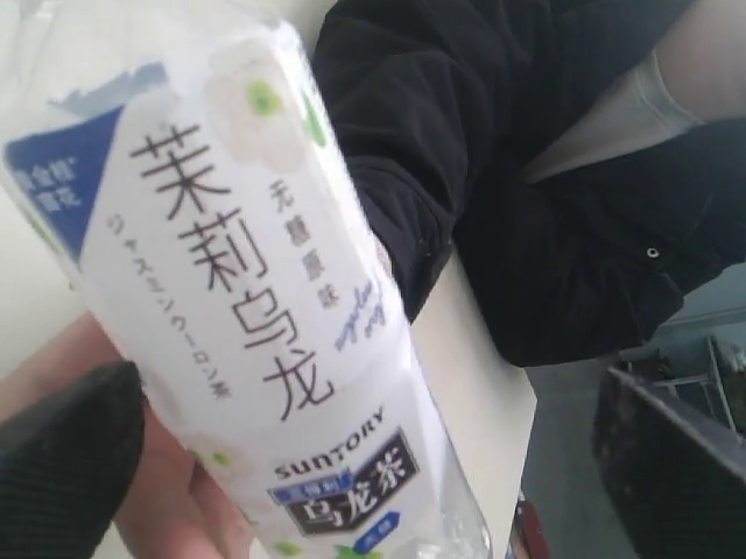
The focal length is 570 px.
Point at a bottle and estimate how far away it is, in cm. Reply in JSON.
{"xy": [175, 163], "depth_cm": 8.6}
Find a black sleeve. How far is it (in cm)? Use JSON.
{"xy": [417, 75], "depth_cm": 35.5}
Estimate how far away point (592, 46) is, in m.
0.45
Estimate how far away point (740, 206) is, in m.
0.48
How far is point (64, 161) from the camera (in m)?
0.08
